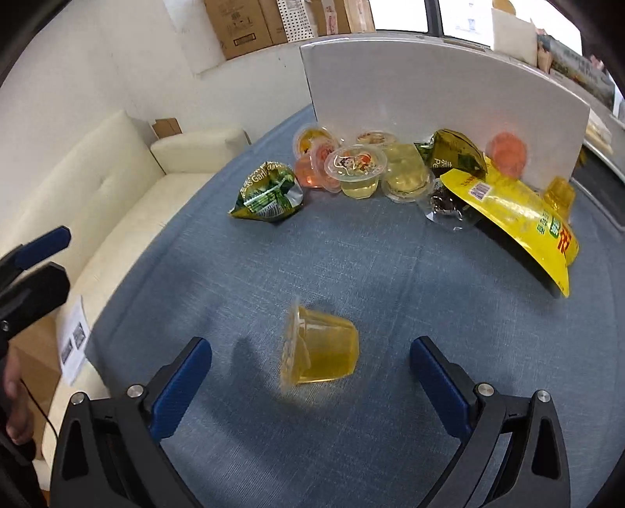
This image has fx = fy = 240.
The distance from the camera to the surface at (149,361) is 13.7 cm.
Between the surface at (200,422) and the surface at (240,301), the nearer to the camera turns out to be the surface at (200,422).
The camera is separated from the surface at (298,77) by 46.0 cm.
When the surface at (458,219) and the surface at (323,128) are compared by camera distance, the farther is the surface at (323,128).
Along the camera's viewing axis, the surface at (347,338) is 10.4 cm out.
